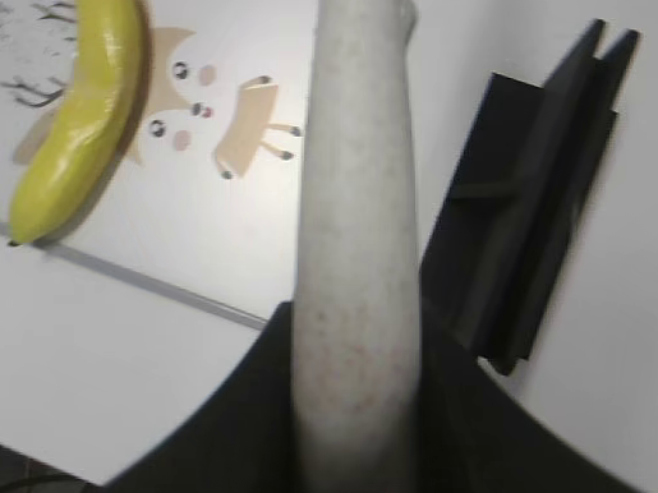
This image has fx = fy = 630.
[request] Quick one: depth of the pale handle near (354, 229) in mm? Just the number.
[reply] 91
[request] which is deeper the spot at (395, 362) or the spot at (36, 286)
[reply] spot at (36, 286)
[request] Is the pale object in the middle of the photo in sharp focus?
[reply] No, it looks soft and blurry.
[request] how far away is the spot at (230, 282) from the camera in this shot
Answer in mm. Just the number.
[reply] 388
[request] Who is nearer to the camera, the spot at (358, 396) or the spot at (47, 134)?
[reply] spot at (358, 396)
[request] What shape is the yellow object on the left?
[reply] Long and slightly curved
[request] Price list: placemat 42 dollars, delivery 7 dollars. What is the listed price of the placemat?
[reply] The placemat is listed at 42 dollars.
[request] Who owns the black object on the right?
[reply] Can't tell from the photo
